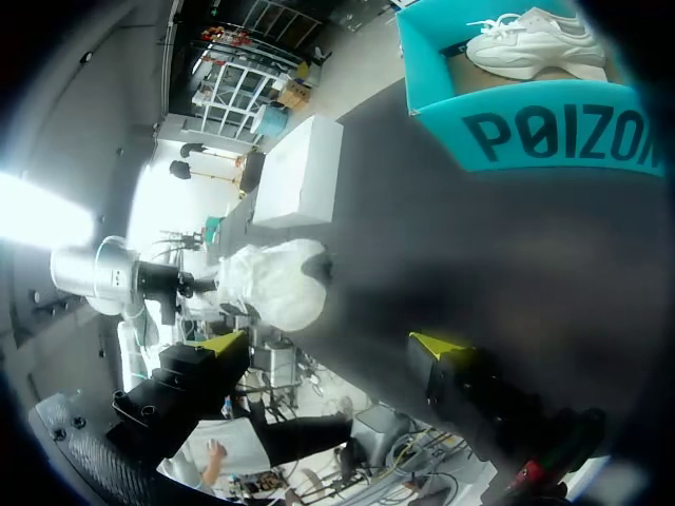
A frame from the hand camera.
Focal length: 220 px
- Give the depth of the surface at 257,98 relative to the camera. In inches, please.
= 126.4
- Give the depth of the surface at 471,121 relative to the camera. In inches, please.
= 6.6
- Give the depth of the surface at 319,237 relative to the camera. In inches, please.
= 23.7
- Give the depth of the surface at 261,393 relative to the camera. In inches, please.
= 77.9
